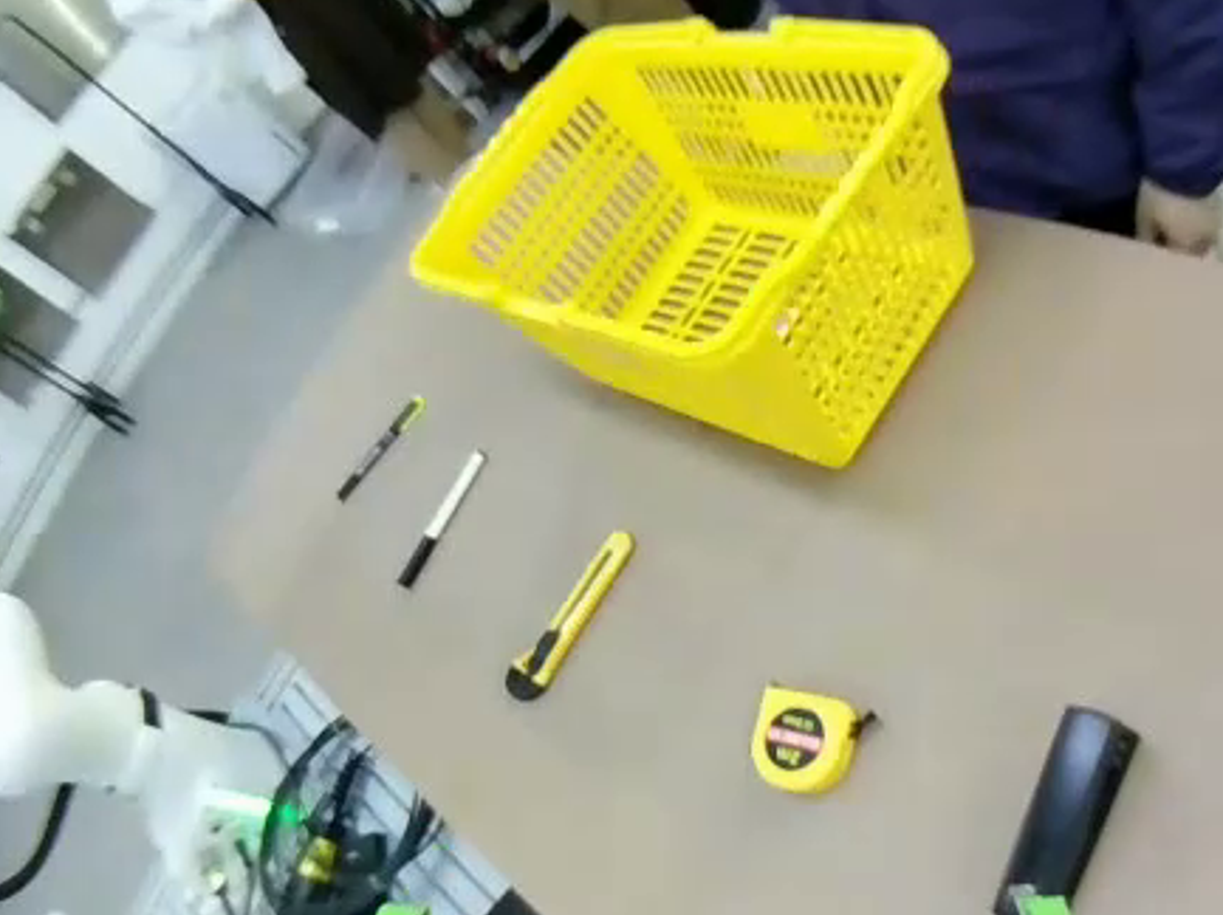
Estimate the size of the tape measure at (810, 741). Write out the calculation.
True size ~ 5.7 cm
Opposite edges: (798, 793), (822, 697)
Apparent size = sqrt((822 - 798)**2 + (793 - 697)**2) = 99 px
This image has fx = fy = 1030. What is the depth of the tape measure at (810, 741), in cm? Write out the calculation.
Depth = focal length * true size / apparent size = 1030 * 5.7 / 99 = 59.3 cm
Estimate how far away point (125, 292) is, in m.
3.76
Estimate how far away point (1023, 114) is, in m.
0.74
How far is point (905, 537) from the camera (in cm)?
63.7
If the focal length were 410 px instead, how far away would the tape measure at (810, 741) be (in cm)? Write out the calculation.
Depth = focal length * true size / apparent size = 410 * 5.7 / 99 = 23.6 cm
